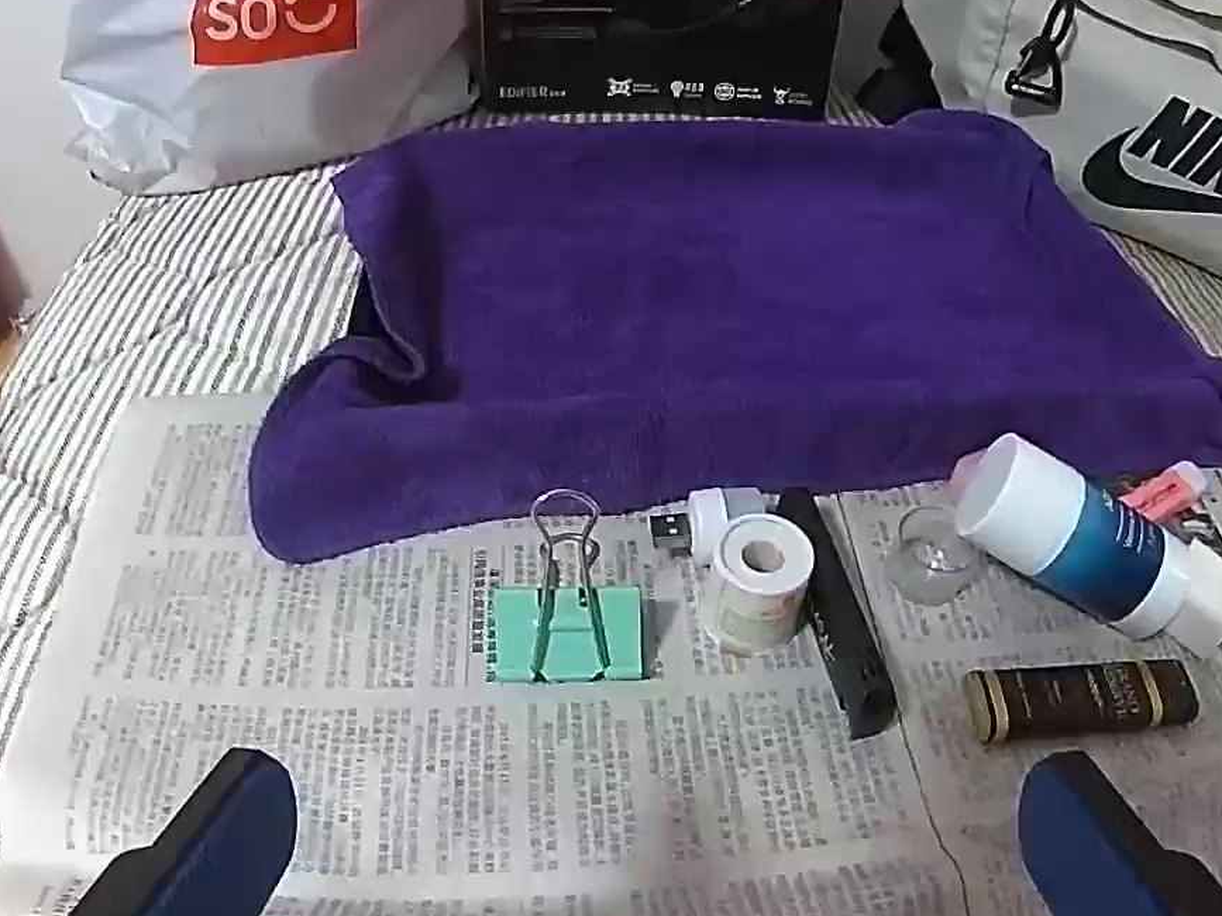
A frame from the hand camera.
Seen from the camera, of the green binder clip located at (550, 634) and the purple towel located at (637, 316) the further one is the purple towel.
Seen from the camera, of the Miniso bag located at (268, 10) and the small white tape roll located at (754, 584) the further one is the Miniso bag.
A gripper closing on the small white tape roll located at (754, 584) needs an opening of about 2.7 cm.
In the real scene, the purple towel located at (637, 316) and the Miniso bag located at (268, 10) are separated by 24.1 cm, point to point.
